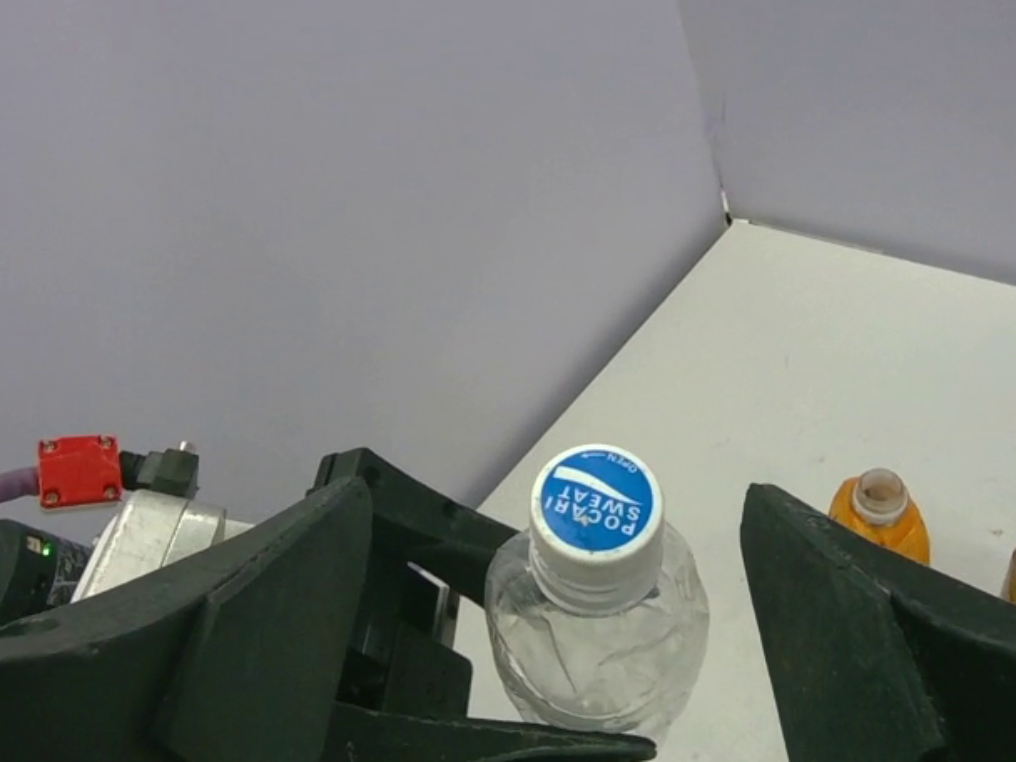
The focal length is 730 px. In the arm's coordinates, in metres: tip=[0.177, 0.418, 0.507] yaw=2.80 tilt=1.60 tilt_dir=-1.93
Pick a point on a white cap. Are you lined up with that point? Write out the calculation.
White cap: at (595, 500)
Where the gripper would land, going straight down: (567, 511)
Offset right in the picture ≈ 0.007 m
Offset up in the picture ≈ 0.002 m
Picture right, in the arm's axes = (cos(yaw), sin(yaw)) = (cos(2.80), sin(2.80)) = (-0.942, 0.335)
Picture up, in the arm's axes = (-sin(yaw), cos(yaw)) = (-0.335, -0.942)
Move = offset right · picture right + offset up · picture up = 0.007 · (-0.942, 0.335) + 0.002 · (-0.335, -0.942) = (-0.007, 0.000) m
Target = tip + move = (0.177, 0.418) + (-0.007, 0.000) = (0.170, 0.418) m
Distance to move = √((-0.007)² + 0.000²) = 0.007 m
Lined up (within 0.02 m)? 0.007 < 0.02, so yes
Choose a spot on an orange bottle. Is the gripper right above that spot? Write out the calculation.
Orange bottle: at (876, 508)
Where the gripper would land, going straight down: (567, 511)
Offset right in the picture ≈ 0.096 m
Offset up in the picture ≈ 0.157 m
Picture right, in the arm's axes = (cos(yaw), sin(yaw)) = (cos(2.80), sin(2.80)) = (-0.942, 0.335)
Picture up, in the arm's axes = (-sin(yaw), cos(yaw)) = (-0.335, -0.942)
Move = offset right · picture right + offset up · picture up = 0.096 · (-0.942, 0.335) + 0.157 · (-0.335, -0.942) = (-0.143, -0.116) m
Target = tip + move = (0.177, 0.418) + (-0.143, -0.116) = (0.034, 0.302) m
Distance to move = √((-0.143)² + (-0.116)²) = 0.184 m
Lined up (within 0.02 m)? 0.184 ≥ 0.02, so no
